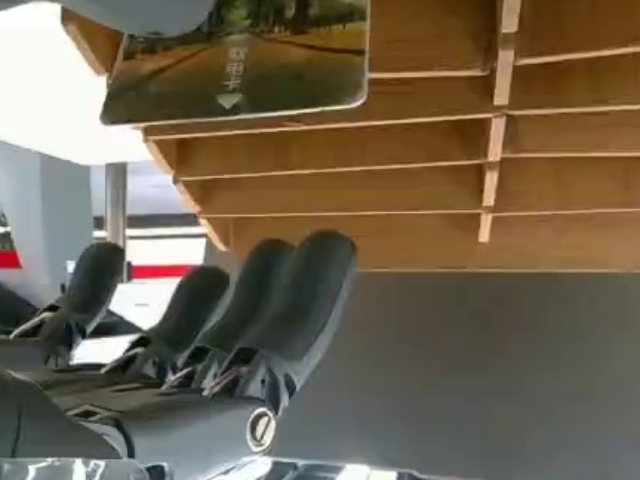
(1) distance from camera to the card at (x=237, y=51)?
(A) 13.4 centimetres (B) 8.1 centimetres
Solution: A
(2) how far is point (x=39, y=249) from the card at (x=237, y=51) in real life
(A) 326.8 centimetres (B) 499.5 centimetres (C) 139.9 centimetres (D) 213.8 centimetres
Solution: C
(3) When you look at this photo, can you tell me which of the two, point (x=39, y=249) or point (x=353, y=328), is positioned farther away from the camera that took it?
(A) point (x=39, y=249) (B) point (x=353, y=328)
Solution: A
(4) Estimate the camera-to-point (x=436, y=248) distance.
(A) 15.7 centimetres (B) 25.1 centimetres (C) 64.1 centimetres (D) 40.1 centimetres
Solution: B
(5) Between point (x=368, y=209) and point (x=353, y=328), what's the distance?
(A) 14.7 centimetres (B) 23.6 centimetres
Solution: A
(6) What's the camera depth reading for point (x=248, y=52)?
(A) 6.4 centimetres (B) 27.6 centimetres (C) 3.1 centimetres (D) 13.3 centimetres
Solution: D
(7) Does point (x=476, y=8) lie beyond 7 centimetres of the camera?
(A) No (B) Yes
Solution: B
